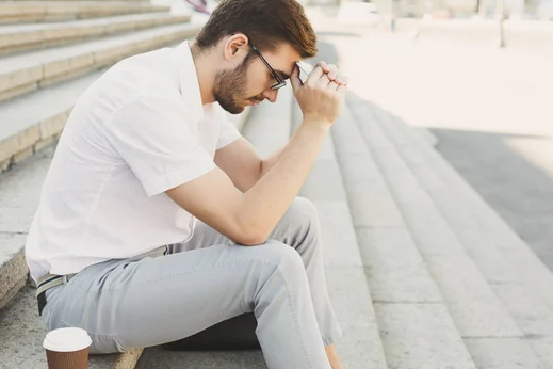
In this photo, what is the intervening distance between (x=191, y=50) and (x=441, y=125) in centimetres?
862

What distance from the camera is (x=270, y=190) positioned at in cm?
205

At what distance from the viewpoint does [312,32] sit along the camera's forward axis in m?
2.17

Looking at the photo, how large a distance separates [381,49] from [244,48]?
22.0m

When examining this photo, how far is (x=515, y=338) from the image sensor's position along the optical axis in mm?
3636

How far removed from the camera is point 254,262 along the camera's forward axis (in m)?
1.95

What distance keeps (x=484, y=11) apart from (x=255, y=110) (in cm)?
5914

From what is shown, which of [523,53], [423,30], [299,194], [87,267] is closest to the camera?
[87,267]

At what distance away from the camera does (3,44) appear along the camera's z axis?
4.93 metres

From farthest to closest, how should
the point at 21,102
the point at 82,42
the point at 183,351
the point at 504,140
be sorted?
the point at 504,140 → the point at 82,42 → the point at 21,102 → the point at 183,351

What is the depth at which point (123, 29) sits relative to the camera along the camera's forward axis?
8417 mm

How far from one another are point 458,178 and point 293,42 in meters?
5.51

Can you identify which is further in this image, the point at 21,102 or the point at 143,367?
the point at 21,102

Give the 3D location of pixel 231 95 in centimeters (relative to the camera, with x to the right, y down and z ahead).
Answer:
(-13, -25, 218)

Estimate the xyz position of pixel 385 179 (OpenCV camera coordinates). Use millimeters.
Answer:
(953, -42, 6723)

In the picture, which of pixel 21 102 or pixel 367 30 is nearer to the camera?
pixel 21 102

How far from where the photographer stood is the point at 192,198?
6.41ft

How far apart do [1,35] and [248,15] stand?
10.7 ft

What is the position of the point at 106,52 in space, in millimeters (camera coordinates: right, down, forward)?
(-1426, -1101, 6391)

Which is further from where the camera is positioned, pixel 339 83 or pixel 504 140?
pixel 504 140

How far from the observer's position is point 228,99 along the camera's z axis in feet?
7.18

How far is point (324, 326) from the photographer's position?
2274 mm

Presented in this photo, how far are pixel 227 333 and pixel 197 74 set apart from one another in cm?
80
